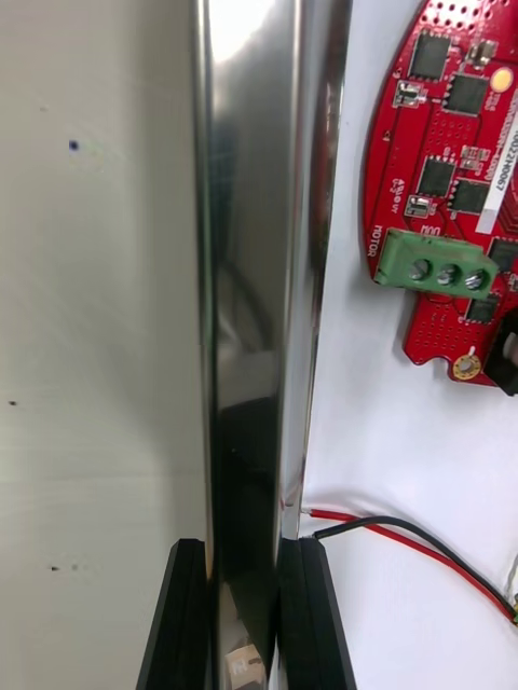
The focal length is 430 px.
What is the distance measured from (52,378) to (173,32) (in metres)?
0.079

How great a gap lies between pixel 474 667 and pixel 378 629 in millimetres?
54

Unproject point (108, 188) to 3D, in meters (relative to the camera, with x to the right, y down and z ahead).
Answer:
(-0.029, -0.033, 0.088)

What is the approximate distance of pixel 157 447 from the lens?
0.115 meters

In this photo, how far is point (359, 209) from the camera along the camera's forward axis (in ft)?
0.323

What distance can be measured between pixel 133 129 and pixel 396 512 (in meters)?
0.130

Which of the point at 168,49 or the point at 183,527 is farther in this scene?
the point at 183,527

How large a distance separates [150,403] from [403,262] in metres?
0.071

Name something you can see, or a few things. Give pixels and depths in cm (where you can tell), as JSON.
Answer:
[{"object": "round red circuit board", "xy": [453, 182], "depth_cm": 9.6}, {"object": "metal tray", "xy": [253, 270]}]

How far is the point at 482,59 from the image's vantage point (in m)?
0.088

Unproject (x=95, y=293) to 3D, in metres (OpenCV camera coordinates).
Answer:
(-0.035, -0.012, 0.097)

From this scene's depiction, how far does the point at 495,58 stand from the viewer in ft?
0.287

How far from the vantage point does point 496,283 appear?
10.5cm

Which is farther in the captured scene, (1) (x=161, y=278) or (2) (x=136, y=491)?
(2) (x=136, y=491)

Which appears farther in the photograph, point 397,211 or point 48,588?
point 48,588

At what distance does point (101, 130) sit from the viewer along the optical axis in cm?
8.4

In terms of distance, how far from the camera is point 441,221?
99 mm

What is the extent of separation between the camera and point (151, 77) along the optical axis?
0.081m
